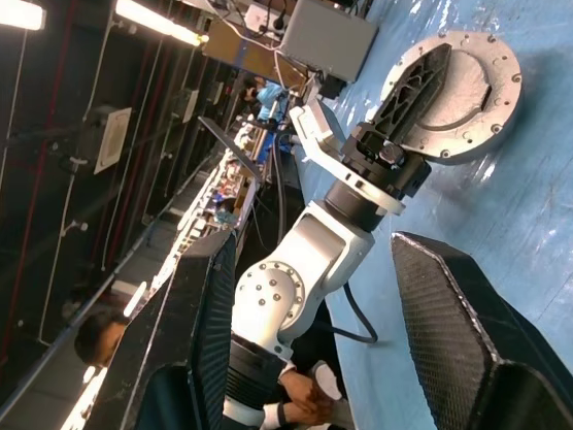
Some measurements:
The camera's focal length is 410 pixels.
> Need depth of the lid at (474,101) from the camera. Give it in centimeters.
Approximately 24.8 centimetres.
> Of the spot at (472,333) and the spot at (389,159), which has the smaller depth?
The spot at (472,333).
> Which is nearer to us in this shot, the spot at (473,184) or the spot at (458,335)?
The spot at (458,335).
> At what distance from the camera does the spot at (392,366) appear? Give it in centimeters.
Approximately 28.5 centimetres.
> Which one is closer up, the spot at (565,224) or the spot at (407,266)?
The spot at (407,266).
